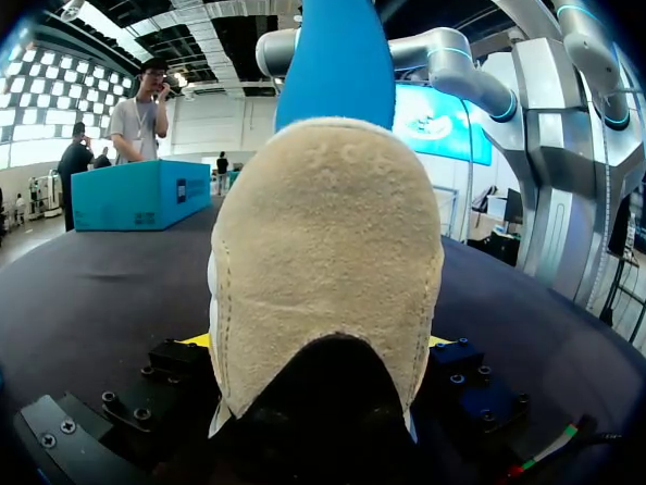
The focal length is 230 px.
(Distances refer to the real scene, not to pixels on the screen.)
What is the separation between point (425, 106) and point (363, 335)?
6.972 ft

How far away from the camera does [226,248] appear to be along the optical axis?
57 millimetres

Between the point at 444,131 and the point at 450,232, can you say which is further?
the point at 450,232

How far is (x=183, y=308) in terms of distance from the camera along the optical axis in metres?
0.162

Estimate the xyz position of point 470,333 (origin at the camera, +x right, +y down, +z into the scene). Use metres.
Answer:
(0.126, 0.077, 0.156)

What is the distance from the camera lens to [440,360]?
0.220 feet

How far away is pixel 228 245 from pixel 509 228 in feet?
9.807

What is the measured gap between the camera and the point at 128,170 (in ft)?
1.026

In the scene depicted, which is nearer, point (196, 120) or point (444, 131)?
point (444, 131)

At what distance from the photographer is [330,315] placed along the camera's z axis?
5.2cm

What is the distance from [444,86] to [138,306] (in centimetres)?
66.7

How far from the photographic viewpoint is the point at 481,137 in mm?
1447

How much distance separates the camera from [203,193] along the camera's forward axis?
0.622 meters

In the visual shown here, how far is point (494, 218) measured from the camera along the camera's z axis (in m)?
2.197

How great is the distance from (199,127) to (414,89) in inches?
247.52

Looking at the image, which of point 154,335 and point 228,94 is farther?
point 228,94

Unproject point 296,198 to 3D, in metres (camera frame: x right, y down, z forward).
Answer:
(-0.006, -0.011, 0.054)
